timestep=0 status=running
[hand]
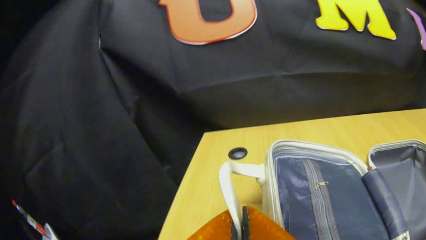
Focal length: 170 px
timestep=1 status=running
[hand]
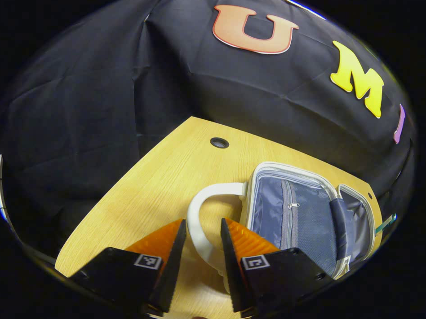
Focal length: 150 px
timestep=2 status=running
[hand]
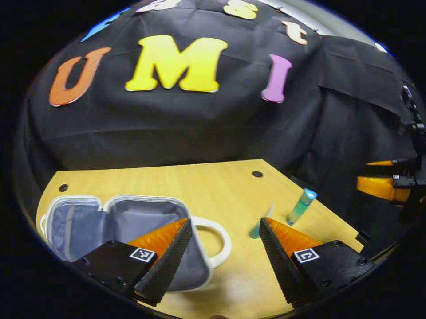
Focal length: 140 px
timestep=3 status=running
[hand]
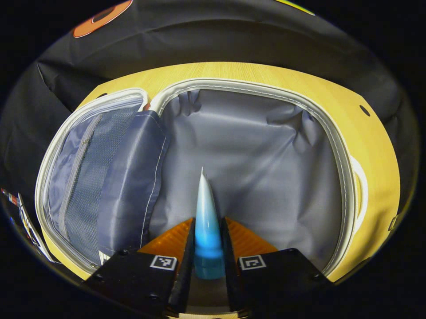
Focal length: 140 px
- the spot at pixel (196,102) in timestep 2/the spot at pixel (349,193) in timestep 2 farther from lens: The spot at pixel (349,193) in timestep 2
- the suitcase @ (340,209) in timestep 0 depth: 14.9 centimetres
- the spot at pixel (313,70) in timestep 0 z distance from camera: 41.1 centimetres
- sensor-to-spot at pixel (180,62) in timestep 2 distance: 38.5 centimetres
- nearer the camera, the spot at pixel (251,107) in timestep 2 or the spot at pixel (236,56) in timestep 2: The spot at pixel (236,56) in timestep 2
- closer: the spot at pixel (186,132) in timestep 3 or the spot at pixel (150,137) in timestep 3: The spot at pixel (150,137) in timestep 3
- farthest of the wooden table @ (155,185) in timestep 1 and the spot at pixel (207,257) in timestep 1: The wooden table @ (155,185) in timestep 1
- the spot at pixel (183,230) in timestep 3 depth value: 11.4 centimetres
